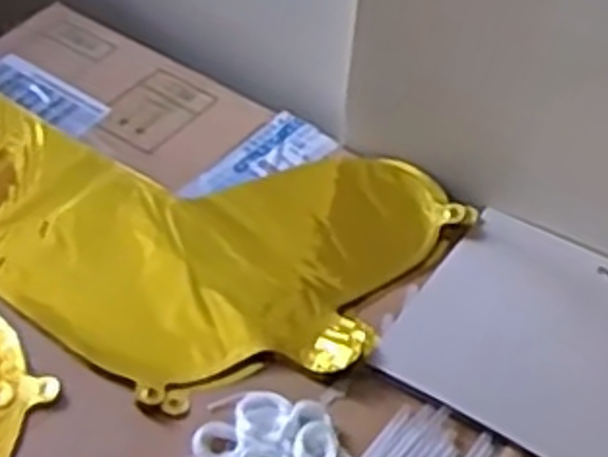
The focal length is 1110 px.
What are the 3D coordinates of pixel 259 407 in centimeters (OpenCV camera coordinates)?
(-2.4, 9.7, 60.6)

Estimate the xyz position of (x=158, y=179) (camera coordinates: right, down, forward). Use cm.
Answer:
(-9.7, -3.2, 74.1)

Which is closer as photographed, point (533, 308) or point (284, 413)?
point (284, 413)

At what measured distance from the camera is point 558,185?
725 millimetres

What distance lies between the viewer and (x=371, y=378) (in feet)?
2.071

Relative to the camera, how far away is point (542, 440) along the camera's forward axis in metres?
0.617

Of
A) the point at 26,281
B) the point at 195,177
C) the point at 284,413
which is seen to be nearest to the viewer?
the point at 284,413

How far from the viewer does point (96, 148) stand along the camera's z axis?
2.494 ft

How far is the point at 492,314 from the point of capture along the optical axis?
2.211 ft

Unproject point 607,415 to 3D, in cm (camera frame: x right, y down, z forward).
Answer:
(17.3, 10.7, 63.3)

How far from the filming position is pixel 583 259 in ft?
2.341

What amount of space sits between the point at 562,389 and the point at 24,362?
30.7 centimetres

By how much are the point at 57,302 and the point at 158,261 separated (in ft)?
0.213

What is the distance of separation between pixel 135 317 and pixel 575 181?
0.296 meters

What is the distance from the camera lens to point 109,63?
0.813 m

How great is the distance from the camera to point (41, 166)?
73.8 cm

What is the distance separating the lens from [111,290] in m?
0.663

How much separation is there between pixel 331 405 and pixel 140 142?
253mm

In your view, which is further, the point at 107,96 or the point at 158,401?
the point at 107,96

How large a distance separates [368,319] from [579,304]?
0.135 m

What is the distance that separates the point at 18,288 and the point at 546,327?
319 millimetres

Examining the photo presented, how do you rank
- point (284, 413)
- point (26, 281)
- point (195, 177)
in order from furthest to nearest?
1. point (195, 177)
2. point (26, 281)
3. point (284, 413)
